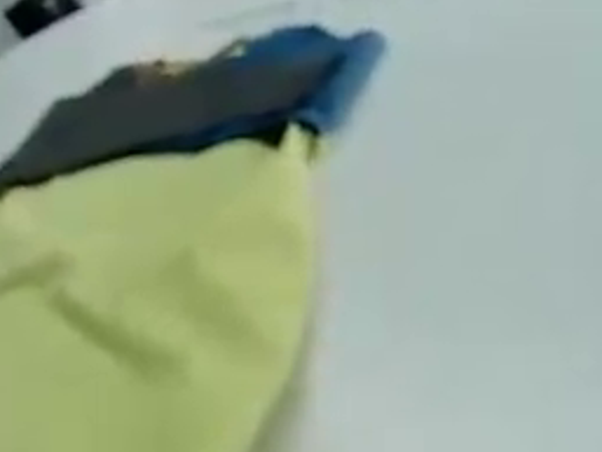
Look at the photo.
- Distance of pixel (x=230, y=345) from camera < 400mm? (Y/N)
- Y.
- Check whether the distance from the camera to pixel (x=462, y=240) exceeds 100mm. (Y/N)
- Y.
- What's the camera's distance to pixel (x=354, y=3)?
- 469mm.
- pixel (x=59, y=90) or pixel (x=329, y=188) nearer to camera
- Pixel (x=329, y=188).
- Is pixel (x=76, y=3) set back farther from the camera than pixel (x=357, y=357)? (Y/N)
- Y.
